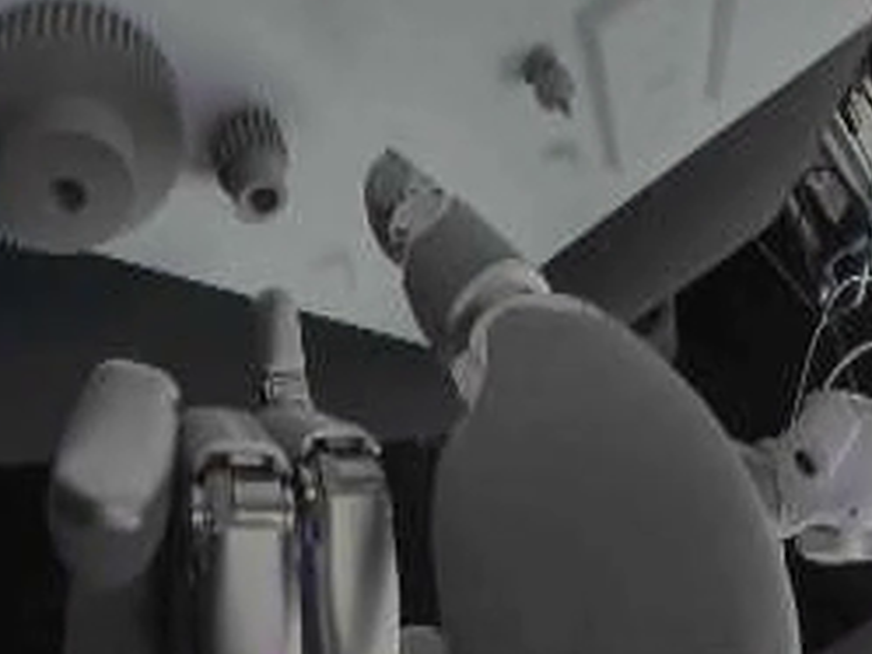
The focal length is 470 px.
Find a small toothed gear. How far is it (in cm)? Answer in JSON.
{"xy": [253, 155], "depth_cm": 11.8}
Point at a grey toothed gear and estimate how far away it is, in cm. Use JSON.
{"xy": [61, 127], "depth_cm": 7.7}
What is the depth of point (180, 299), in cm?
17.9
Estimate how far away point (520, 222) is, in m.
0.250
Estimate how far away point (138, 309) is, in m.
0.172
